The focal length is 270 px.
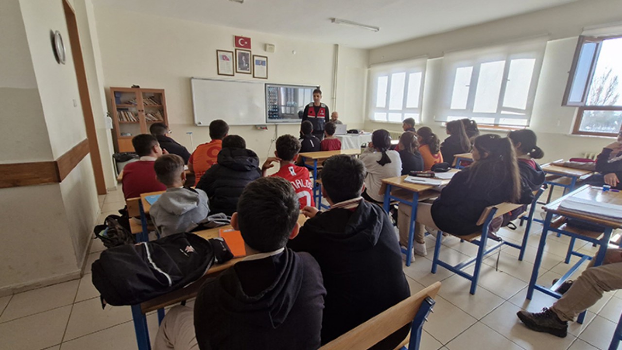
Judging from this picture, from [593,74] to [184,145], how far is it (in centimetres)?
746

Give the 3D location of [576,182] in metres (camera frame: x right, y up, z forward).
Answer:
(2.91, -0.08, 2.98)

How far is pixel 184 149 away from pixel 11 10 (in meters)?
1.82

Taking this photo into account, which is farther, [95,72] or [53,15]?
[95,72]

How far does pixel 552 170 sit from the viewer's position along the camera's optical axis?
299 centimetres

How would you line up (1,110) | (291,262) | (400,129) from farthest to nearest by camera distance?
(400,129), (1,110), (291,262)

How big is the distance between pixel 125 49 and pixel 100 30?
444 millimetres

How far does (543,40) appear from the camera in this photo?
183 inches

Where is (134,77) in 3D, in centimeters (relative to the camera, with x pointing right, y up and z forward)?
(-337, 186, 518)

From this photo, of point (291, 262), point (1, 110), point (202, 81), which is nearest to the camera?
point (291, 262)

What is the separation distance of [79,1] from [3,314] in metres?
4.34

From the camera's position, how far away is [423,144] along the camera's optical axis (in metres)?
3.20

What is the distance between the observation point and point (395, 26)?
5730 mm

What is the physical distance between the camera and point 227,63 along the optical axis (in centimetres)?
607

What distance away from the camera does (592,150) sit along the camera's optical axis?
423cm

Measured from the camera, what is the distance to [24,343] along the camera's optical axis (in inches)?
61.9

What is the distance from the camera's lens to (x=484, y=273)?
7.72ft

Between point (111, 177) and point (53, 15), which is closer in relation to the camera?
point (53, 15)

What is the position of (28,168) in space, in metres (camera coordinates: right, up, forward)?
(-1.94, 0.04, 1.86)

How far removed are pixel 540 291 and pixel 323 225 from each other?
2.06 metres

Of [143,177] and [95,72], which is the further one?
[95,72]

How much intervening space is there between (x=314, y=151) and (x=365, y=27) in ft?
11.7

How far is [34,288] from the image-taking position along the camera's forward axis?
6.61 ft
